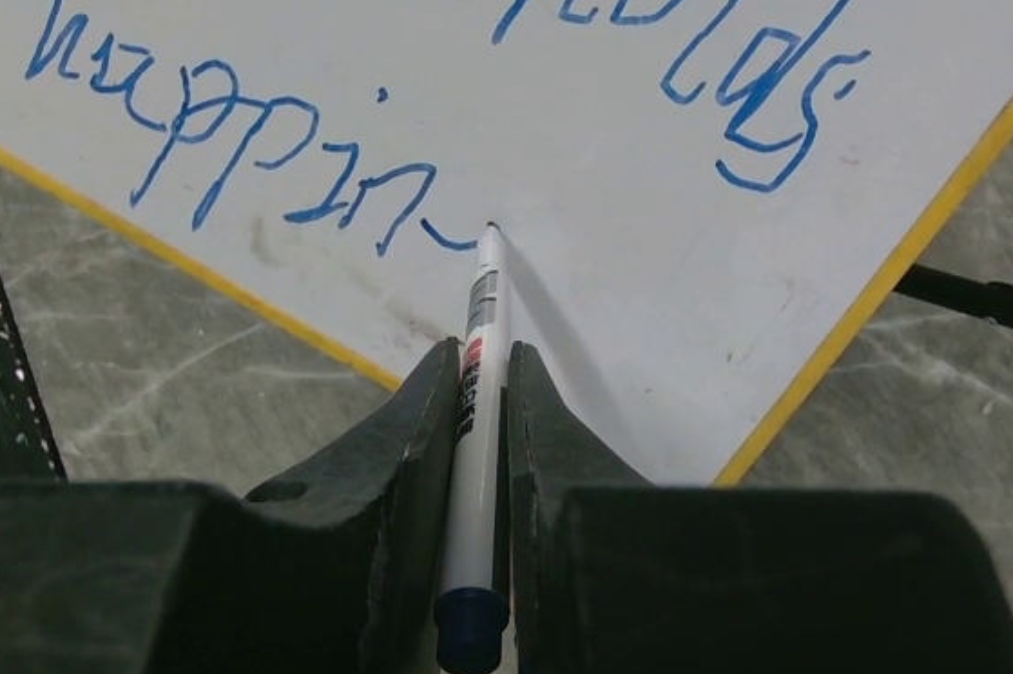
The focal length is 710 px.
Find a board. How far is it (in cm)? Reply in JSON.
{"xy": [720, 71], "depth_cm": 18.1}
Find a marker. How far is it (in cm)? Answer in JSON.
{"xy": [470, 611], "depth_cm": 8.6}
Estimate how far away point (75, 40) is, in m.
0.21
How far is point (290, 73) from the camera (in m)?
0.20
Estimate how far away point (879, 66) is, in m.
0.17
